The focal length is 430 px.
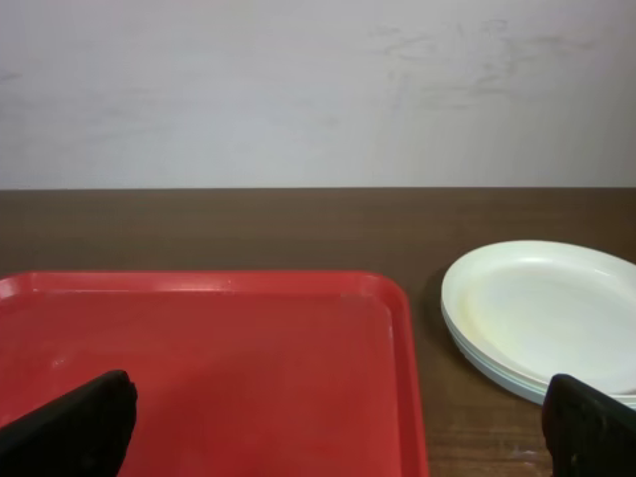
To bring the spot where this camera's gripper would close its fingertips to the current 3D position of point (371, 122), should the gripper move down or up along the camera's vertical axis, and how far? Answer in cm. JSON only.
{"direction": "up", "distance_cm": 19.0}

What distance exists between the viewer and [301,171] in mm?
622

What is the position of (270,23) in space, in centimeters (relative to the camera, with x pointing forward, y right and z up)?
(53.1, -5.7, 26.6)

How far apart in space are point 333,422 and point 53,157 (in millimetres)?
611

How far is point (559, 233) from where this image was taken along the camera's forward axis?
0.471 meters

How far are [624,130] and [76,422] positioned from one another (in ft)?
2.155

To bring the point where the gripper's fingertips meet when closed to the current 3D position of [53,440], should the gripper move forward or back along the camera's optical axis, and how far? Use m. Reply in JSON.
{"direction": "back", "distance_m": 0.023}

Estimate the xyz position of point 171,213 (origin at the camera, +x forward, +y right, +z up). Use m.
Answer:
(0.582, -0.195, 0.033)

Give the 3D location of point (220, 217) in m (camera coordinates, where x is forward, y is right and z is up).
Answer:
(0.564, -0.125, 0.027)

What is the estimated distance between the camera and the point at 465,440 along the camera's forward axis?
0.864ft

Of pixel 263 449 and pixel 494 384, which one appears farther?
pixel 494 384

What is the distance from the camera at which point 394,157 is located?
59.4cm

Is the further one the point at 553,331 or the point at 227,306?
the point at 227,306

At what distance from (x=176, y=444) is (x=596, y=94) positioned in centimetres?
58.9

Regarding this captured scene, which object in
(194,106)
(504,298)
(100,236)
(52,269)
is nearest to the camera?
(504,298)

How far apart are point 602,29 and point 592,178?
18.9cm

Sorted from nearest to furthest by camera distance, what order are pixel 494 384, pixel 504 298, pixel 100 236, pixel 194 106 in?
pixel 494 384 < pixel 504 298 < pixel 100 236 < pixel 194 106

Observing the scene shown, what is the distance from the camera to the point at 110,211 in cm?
60.4

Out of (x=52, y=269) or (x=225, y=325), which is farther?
(x=52, y=269)

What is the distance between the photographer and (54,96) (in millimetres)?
616

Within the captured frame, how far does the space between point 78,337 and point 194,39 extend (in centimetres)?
38.5

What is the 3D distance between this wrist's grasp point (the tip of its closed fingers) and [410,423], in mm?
194

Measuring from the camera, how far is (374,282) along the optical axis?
39.2 centimetres

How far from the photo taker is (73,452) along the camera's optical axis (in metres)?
0.078

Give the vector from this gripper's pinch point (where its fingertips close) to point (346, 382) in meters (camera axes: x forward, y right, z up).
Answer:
(0.215, 0.017, -0.069)

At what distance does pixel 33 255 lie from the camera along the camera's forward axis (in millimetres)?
513

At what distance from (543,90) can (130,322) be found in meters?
0.537
